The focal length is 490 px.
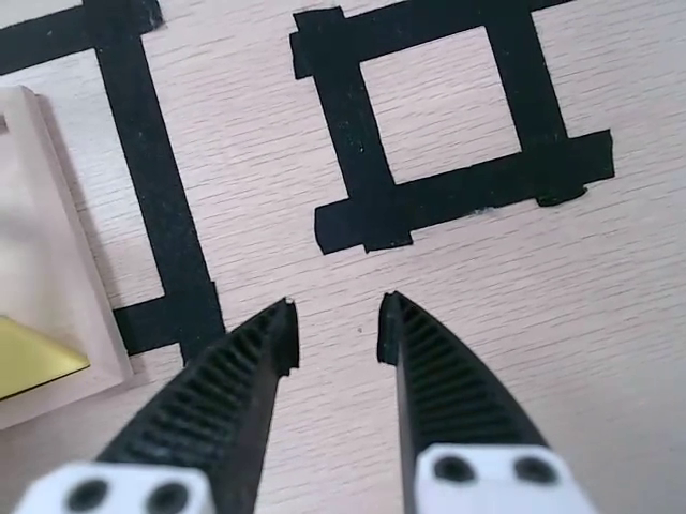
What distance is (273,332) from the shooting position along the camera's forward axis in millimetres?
117

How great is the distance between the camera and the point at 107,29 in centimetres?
19.4

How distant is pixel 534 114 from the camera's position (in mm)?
187

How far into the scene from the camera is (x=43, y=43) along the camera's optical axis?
7.68 inches

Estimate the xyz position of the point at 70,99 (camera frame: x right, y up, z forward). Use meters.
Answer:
(-0.105, 0.060, 0.194)

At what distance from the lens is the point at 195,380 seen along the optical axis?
0.324 ft

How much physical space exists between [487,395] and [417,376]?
0.046 feet

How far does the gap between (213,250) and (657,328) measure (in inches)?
6.69

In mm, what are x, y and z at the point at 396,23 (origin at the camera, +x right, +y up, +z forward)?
(23, 88, 190)

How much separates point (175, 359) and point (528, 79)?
0.17 meters

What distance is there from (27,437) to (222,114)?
14.7 centimetres

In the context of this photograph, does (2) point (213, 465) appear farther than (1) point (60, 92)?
No

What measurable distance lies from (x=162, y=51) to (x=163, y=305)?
0.328 ft

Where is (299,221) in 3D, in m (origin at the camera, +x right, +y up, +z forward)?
(-0.014, 0.011, 0.188)

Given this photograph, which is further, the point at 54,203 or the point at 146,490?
the point at 54,203

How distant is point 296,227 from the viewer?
7.41 inches

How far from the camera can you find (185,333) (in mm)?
188

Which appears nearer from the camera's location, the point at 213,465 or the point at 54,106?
the point at 213,465

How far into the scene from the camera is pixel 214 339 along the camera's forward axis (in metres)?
0.19

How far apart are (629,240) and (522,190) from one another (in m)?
0.04

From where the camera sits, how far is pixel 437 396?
95mm
